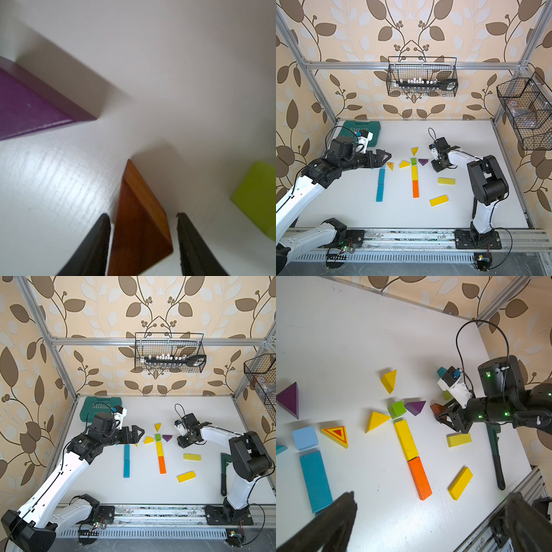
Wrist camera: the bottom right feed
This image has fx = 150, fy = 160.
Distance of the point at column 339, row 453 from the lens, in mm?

Approximately 319 mm.

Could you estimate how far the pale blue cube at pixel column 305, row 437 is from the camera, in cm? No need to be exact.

Approximately 28 cm.

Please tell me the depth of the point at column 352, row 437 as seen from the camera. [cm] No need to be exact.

Approximately 34 cm.

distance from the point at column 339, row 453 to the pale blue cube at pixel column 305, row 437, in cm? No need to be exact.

About 6 cm, straight-line.

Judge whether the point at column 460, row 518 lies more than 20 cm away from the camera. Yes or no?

Yes

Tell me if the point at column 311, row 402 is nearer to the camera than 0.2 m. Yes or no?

No

